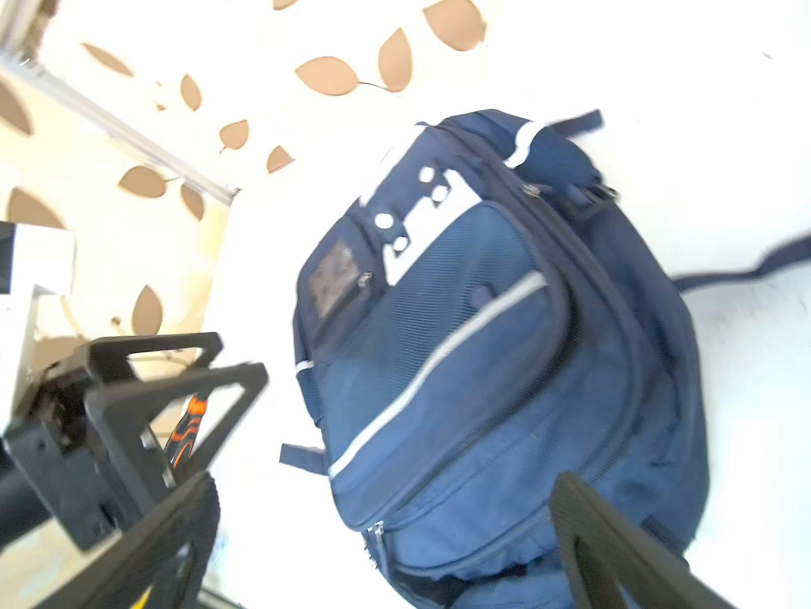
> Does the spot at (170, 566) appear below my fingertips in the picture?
Yes.
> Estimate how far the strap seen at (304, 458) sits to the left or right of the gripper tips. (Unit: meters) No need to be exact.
0.10 m left or so.
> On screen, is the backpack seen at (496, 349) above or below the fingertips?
In the picture, the backpack seen at (496, 349) is above the fingertips.
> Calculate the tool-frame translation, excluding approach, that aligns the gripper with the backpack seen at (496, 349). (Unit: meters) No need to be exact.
Move 0.07 m right and 0.03 m down.
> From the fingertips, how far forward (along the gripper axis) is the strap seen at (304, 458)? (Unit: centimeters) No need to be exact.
Still 25 cm.
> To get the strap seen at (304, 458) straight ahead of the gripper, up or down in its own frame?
Move down.
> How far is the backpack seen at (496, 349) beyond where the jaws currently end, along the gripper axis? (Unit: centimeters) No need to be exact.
It's 11 cm.
